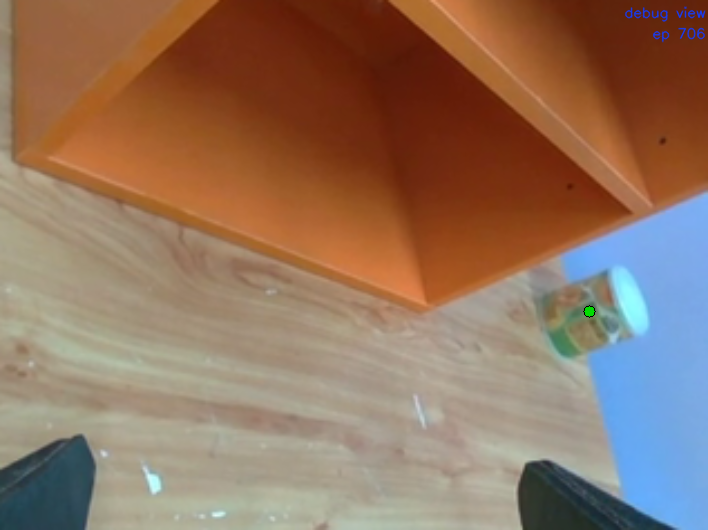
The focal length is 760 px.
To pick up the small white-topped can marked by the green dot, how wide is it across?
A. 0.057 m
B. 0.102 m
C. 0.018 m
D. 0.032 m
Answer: B
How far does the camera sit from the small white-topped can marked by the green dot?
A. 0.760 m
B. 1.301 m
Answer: A
